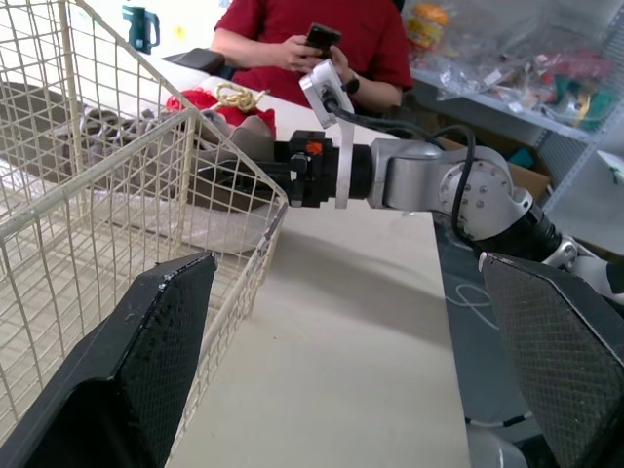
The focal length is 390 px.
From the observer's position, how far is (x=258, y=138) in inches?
12.17

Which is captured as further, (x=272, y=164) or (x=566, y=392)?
(x=272, y=164)

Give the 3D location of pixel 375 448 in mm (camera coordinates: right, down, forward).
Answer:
(39, 135, 241)

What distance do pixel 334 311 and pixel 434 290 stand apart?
0.122 m

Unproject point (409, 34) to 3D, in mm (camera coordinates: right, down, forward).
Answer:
(346, -729, 1382)

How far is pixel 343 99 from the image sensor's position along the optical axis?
293 mm

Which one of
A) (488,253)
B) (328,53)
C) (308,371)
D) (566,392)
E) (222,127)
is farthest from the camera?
(328,53)

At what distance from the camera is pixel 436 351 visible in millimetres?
323

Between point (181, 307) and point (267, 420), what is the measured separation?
189 mm

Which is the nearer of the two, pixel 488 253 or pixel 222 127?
pixel 488 253

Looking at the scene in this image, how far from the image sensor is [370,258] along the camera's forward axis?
0.397 meters

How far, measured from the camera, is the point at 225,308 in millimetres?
169

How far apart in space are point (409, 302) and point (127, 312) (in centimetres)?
32.4

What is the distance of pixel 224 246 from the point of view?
0.318 metres

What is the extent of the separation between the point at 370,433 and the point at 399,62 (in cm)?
114.8

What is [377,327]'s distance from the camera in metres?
0.326

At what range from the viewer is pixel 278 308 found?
0.310 metres

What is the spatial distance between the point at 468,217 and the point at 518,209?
0.038 meters

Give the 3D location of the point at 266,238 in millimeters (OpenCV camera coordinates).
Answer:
(-25, 2, 210)

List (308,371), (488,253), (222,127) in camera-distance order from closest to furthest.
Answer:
(488,253) < (308,371) < (222,127)

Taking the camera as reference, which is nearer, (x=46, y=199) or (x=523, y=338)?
(x=523, y=338)

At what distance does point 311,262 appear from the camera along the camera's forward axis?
0.367 meters

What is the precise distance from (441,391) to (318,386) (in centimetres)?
9.9
